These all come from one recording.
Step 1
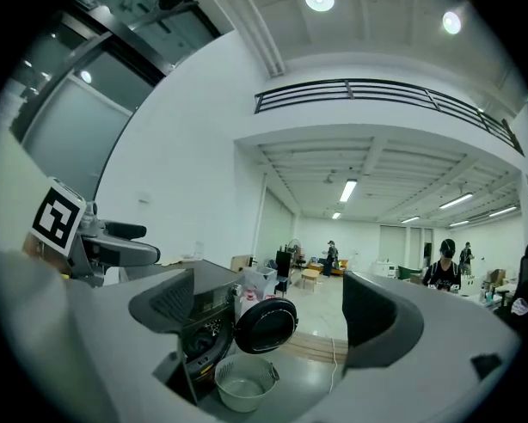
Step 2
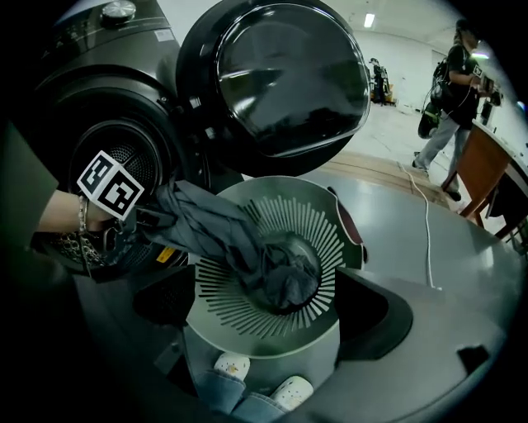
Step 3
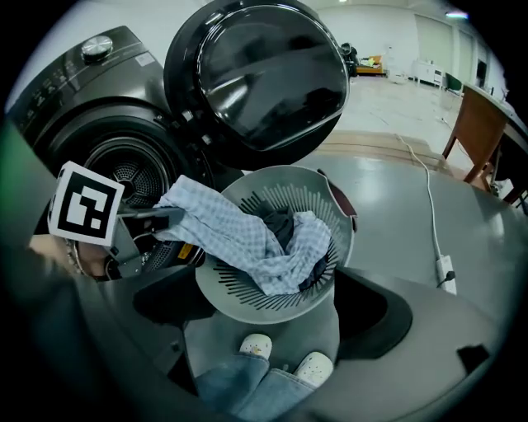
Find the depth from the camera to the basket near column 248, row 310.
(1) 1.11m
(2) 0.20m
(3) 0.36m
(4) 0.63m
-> (2) 0.20m
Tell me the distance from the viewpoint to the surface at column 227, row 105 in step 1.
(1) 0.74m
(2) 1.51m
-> (2) 1.51m
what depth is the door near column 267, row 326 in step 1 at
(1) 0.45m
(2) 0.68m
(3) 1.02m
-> (2) 0.68m
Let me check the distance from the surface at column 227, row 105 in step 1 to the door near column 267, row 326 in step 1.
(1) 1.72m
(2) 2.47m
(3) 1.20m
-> (2) 2.47m
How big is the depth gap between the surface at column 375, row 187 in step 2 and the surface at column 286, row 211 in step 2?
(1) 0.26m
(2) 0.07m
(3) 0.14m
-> (3) 0.14m
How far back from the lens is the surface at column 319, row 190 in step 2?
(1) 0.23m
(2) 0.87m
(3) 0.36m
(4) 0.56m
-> (1) 0.23m
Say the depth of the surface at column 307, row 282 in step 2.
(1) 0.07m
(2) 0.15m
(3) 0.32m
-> (3) 0.32m
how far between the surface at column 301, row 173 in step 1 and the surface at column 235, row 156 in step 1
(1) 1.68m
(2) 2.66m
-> (1) 1.68m
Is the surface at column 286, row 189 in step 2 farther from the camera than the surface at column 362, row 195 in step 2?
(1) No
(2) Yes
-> (1) No
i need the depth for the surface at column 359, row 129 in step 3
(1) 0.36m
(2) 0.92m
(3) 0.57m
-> (2) 0.92m
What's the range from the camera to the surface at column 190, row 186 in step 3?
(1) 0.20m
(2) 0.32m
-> (1) 0.20m
